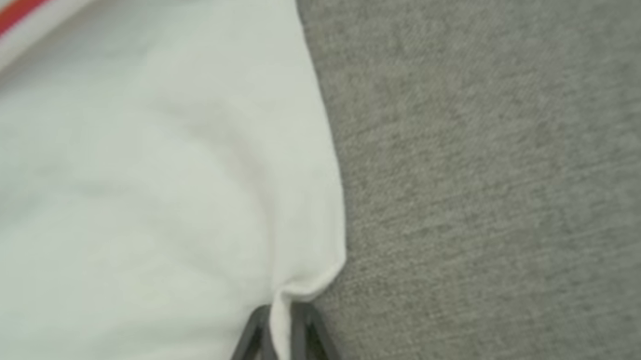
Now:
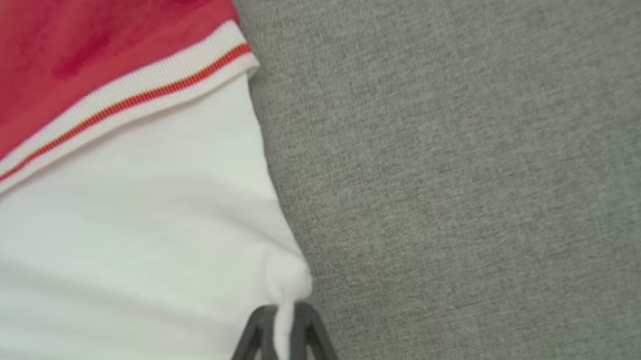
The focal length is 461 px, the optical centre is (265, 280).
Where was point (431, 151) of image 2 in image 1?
out of view
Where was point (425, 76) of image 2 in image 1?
out of view
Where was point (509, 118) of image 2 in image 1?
out of view
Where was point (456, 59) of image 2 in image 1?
out of view
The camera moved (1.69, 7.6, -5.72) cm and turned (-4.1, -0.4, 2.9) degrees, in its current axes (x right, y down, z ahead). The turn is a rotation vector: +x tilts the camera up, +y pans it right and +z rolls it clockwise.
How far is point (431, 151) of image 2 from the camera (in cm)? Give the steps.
Same point in image 1: out of view, so can't triangulate
Depth ≈ 13.5 cm
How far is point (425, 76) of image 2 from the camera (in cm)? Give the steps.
Same point in image 1: out of view, so can't triangulate
Depth ≈ 13.7 cm
